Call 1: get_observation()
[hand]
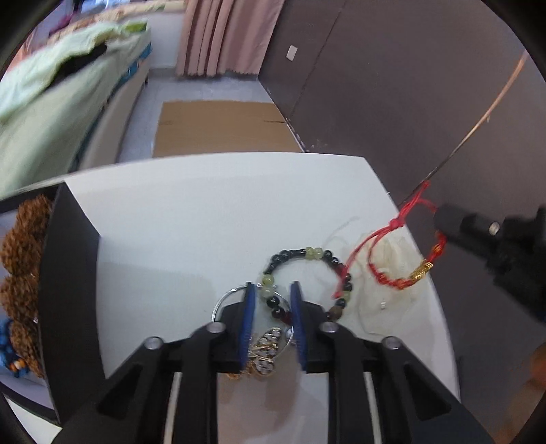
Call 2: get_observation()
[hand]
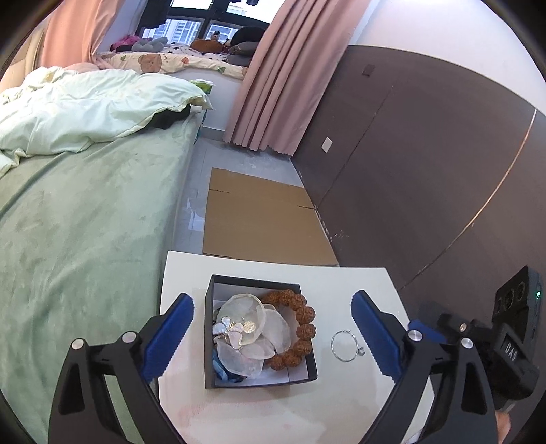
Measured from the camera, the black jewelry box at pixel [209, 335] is 173 mm away.
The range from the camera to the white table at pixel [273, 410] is 178 mm.
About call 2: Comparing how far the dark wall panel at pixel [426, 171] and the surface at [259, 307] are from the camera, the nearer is the surface at [259, 307].
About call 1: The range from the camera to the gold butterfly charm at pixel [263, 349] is 111 mm.
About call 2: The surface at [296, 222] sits 1212 mm from the camera.
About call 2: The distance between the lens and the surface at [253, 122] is 1407 mm.
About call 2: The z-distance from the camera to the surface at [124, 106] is 405 mm.
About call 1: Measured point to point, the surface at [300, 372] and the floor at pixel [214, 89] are 1475 mm apart.
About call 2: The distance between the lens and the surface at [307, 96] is 1317 mm.
